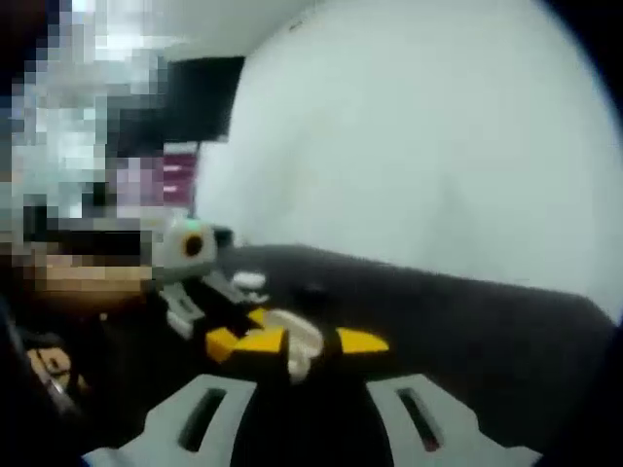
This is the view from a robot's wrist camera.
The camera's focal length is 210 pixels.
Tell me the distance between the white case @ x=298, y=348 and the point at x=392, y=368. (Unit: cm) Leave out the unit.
11

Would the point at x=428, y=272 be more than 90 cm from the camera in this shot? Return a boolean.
False

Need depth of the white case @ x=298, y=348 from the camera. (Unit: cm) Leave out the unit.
15

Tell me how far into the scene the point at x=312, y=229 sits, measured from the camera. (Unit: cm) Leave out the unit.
89

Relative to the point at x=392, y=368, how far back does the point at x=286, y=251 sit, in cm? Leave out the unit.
71

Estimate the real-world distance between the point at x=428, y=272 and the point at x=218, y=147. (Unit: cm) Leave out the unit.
188

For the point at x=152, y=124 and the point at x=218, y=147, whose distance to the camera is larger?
point at x=218, y=147

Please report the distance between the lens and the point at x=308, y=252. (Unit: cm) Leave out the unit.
76

